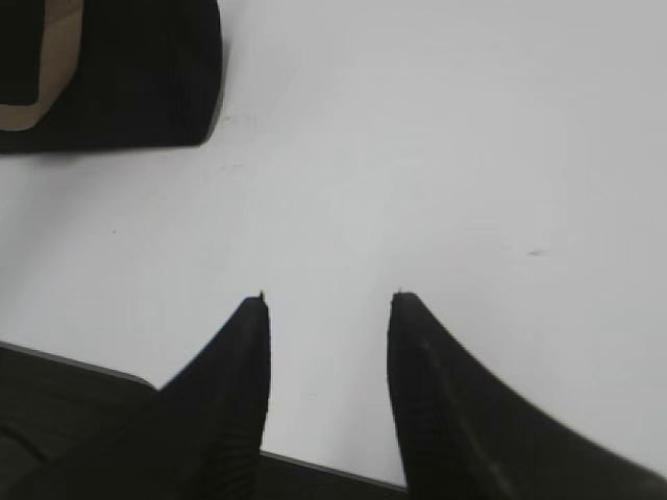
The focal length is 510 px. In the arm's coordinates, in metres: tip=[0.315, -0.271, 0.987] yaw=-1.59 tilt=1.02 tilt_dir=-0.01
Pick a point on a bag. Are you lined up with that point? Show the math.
Bag: at (142, 89)
Going straight down, the gripper lands at: (333, 478)
Gap right in the picture ≈ -0.141 m
Gap up in the picture ≈ 0.265 m
Picture right, in the arm's axes = (cos(yaw), sin(yaw)) = (cos(-1.59), sin(-1.59)) = (-0.019, -1.000)
Picture up, in the arm's axes = (-sin(yaw), cos(yaw)) = (1.000, -0.019)
Move = gap right × picture right + gap up × picture up = -0.141 × (-0.019, -1.000) + 0.265 × (1.000, -0.019) = (0.268, 0.136) m
New position = tip + move = (0.315, -0.271) + (0.268, 0.136) = (0.583, -0.135) m
Length of the move = √(0.268² + 0.136²) = 0.301 m
Lined up (within 0.02 m)? 0.301 ≥ 0.02, so no
